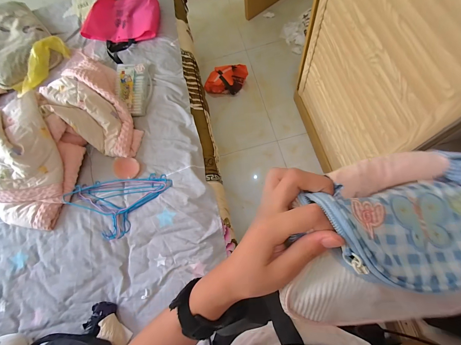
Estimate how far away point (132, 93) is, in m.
1.06
